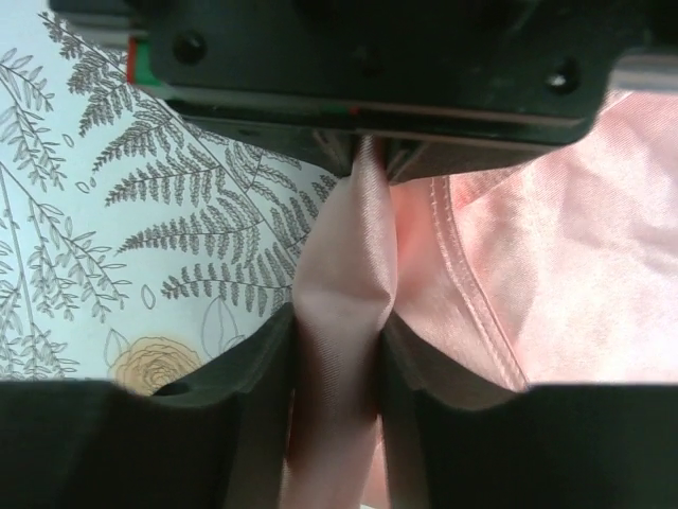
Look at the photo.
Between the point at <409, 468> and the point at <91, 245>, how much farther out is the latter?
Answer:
The gap is 75 millimetres.
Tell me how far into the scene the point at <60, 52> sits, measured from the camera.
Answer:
Its depth is about 142 millimetres.
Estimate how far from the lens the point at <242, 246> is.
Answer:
Roughly 152 millimetres.
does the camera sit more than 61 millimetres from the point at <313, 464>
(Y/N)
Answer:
Y
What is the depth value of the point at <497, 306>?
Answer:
Roughly 151 millimetres from the viewpoint.
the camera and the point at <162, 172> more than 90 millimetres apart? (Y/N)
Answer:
Y
